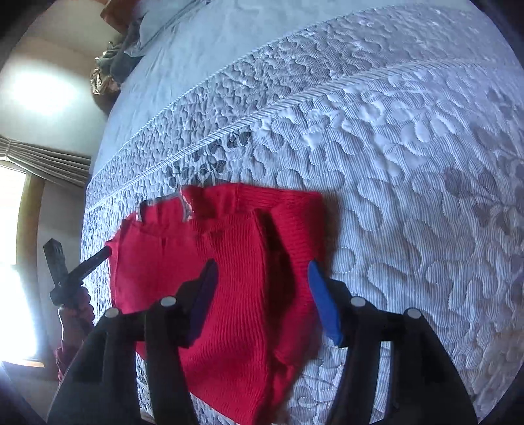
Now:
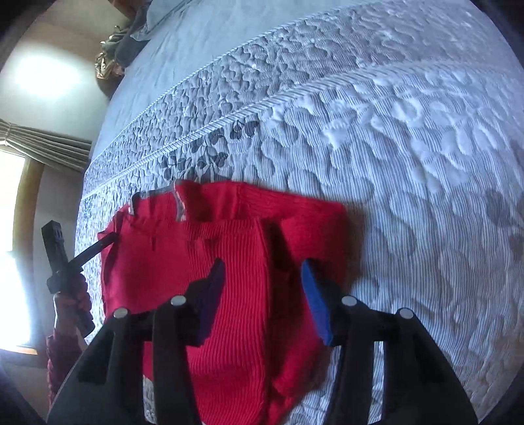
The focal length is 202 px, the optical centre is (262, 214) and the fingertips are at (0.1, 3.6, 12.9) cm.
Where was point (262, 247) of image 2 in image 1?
[258, 234]
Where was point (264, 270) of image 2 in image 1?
[261, 253]
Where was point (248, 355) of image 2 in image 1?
[251, 330]
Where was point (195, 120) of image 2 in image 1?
[194, 133]
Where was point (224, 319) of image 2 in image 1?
[229, 300]
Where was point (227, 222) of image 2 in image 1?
[228, 217]
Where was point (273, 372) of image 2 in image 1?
[274, 342]
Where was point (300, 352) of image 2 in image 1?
[297, 321]
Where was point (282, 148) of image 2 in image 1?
[270, 153]
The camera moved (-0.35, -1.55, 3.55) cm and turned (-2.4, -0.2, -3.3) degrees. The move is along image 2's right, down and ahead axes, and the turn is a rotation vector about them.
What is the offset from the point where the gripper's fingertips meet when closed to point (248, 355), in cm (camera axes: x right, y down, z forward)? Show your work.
Same point in image 1: (251, 330)
Lens distortion: too large to triangulate
Depth by eye ≈ 12.3 cm
Right of the camera ≈ -1.0 cm
Down from the camera ≈ 10.5 cm
From the fingertips = (right, down, depth) - fingertips = (-1.0, 10.5, 12.3) - (0.1, 3.6, 12.9) = (-1.1, 6.9, -0.6) cm
Is that point where the fingertips would close? no
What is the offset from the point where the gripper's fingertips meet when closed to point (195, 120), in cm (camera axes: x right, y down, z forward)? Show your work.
Same point in image 1: (194, 133)
Lens distortion: too large to triangulate
Depth by eye ≈ 25.6 cm
Right of the camera ≈ -9.8 cm
Down from the camera ≈ -13.6 cm
From the fingertips = (right, down, depth) - fingertips = (-9.8, -13.6, 25.6) - (0.1, 3.6, 12.9) = (-9.9, -17.2, 12.7) cm
Is that point where the fingertips would close? no
